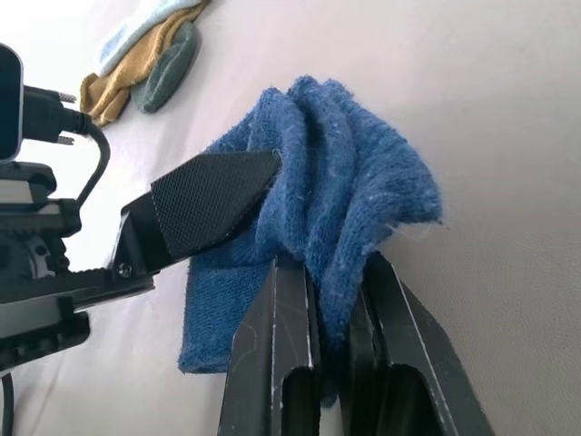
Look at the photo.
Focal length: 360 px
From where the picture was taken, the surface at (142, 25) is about 298mm away.
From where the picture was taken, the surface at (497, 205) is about 88mm away.
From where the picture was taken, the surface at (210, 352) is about 101mm away.
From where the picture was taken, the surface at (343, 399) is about 65mm away.
